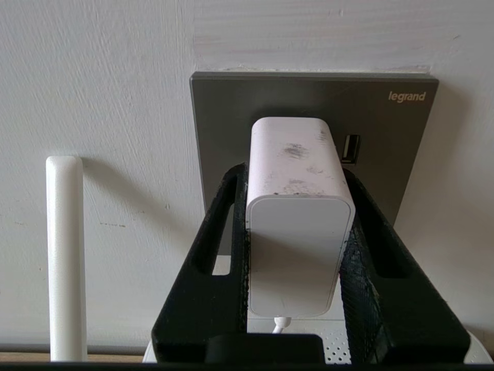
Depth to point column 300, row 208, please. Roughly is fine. 93 mm
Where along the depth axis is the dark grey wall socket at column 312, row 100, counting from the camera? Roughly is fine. 121 mm
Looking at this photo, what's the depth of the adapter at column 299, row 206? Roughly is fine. 93 mm
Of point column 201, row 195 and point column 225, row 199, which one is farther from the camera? point column 201, row 195
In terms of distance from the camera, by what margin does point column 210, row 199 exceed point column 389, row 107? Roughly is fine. 32 mm
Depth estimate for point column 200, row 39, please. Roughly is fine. 120 mm
